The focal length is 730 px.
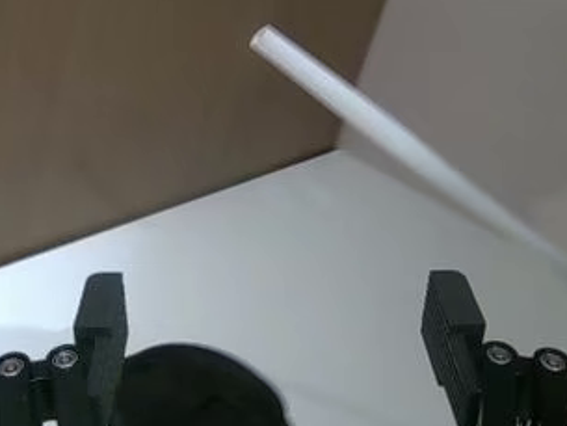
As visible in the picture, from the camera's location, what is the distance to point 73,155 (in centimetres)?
48.6

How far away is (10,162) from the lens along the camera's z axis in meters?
0.444

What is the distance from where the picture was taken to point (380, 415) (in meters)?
0.452

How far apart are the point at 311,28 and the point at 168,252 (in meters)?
0.245

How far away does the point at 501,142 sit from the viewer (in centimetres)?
78.1

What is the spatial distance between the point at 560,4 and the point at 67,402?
68.4 centimetres

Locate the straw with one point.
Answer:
(402, 134)

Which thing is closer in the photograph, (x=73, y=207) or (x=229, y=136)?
(x=73, y=207)

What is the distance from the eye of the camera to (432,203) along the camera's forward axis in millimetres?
747

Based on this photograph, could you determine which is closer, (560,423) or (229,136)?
(560,423)

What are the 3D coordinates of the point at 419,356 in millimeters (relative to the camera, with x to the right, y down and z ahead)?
(92, 97, 516)

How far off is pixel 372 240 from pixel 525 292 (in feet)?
0.461

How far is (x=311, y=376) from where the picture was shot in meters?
0.464

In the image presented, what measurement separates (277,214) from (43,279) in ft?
0.714

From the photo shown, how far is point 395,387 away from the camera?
18.80 inches

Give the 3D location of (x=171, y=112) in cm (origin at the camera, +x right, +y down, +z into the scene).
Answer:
(-8.5, -7.6, 54.7)

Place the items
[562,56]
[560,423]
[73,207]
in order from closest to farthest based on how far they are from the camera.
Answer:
[560,423]
[73,207]
[562,56]

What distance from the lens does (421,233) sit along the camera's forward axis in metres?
0.676
